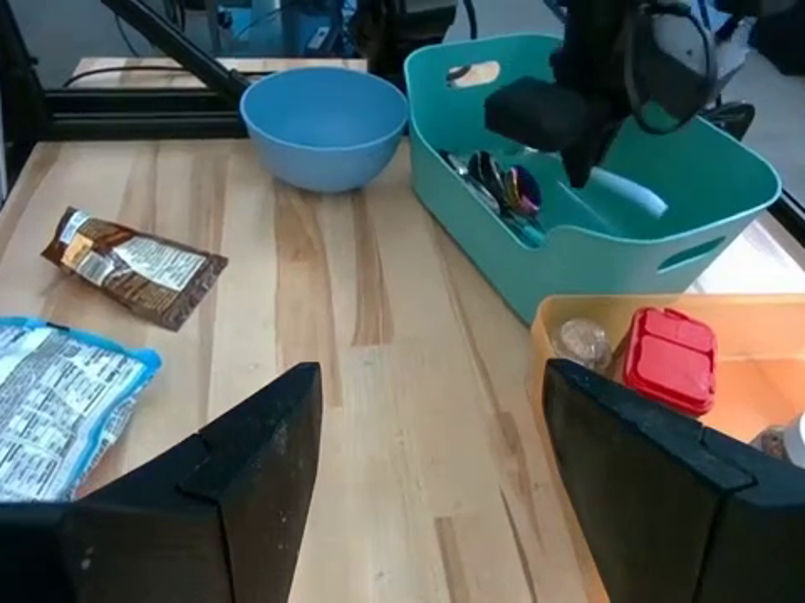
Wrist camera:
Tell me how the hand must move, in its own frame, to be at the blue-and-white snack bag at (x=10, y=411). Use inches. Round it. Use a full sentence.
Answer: In the tool frame, the blue-and-white snack bag is offset from the fingertips by 8 inches to the left, 4 inches down and 6 inches forward.
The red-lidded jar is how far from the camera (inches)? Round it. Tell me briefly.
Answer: The red-lidded jar is at a depth of 12 inches.
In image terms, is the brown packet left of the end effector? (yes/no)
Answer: yes
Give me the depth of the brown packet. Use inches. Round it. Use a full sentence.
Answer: The estimated depth of the brown packet from the camera is 16 inches.
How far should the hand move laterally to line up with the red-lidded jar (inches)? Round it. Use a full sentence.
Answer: The side-to-side move that centers the gripper on the red-lidded jar is 6 inches to the right.
